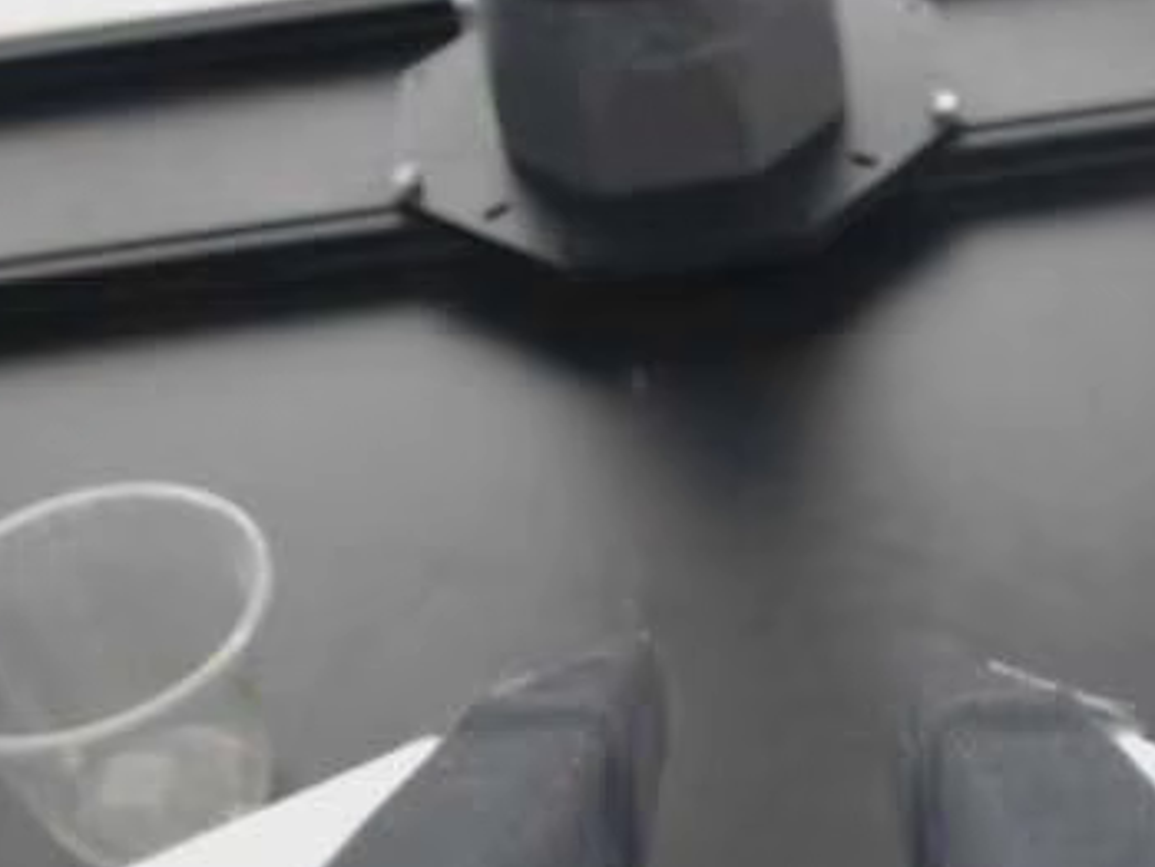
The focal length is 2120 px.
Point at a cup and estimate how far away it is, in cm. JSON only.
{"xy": [94, 666], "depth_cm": 57.4}
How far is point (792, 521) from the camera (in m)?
0.621
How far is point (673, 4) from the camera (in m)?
0.672
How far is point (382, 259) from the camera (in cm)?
73.6
